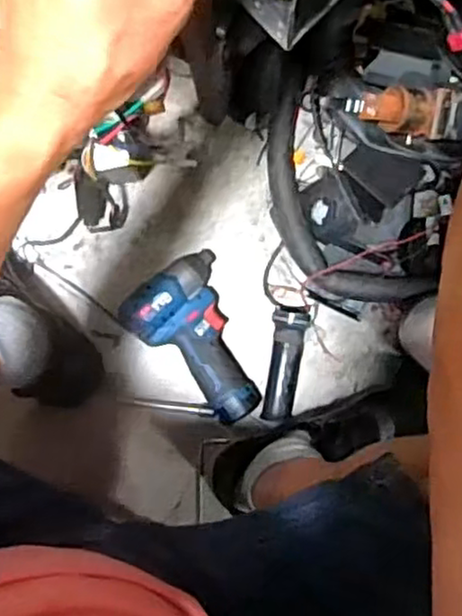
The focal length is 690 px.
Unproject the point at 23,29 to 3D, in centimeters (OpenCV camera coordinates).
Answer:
(-9.4, -12.6, 31.9)

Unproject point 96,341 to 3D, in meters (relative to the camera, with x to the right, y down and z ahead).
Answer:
(-0.159, 0.041, 0.819)

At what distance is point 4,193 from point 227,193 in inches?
20.41

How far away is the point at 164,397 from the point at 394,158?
37.7cm

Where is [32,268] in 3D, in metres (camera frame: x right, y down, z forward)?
(-0.231, -0.044, 0.807)

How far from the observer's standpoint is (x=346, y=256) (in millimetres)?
800

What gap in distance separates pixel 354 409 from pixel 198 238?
0.272 meters

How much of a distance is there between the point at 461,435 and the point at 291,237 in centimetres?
48.6

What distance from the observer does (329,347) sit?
81.2 cm

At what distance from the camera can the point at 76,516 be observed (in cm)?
56.6

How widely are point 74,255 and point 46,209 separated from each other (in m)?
0.062

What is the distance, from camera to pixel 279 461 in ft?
2.310

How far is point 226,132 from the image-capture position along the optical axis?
81.1cm

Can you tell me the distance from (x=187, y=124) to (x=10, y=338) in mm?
328

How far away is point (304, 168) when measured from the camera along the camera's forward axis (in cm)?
81.2

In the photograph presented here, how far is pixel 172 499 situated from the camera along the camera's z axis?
0.815 m

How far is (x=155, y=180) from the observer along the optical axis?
0.814 m

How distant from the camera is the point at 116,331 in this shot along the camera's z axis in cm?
82.0
